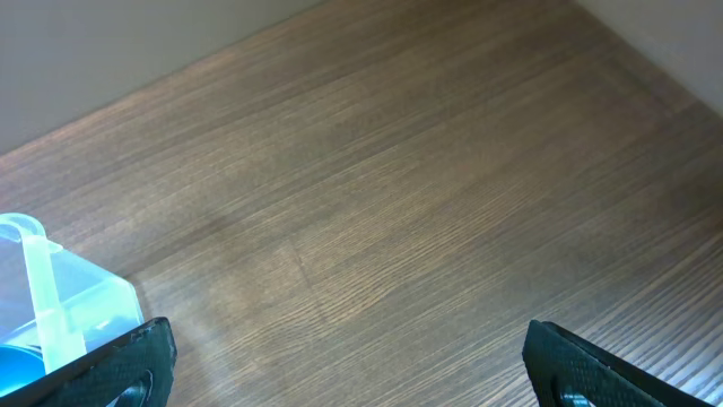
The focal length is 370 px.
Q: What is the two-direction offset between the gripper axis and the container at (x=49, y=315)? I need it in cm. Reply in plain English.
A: To center the container at (x=49, y=315) on the tool axis, the gripper moves 19.4 cm left and 8.8 cm down.
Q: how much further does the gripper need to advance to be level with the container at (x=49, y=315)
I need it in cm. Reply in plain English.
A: In the gripper's forward direction, the gap from the tips to the container at (x=49, y=315) measures 10.4 cm.
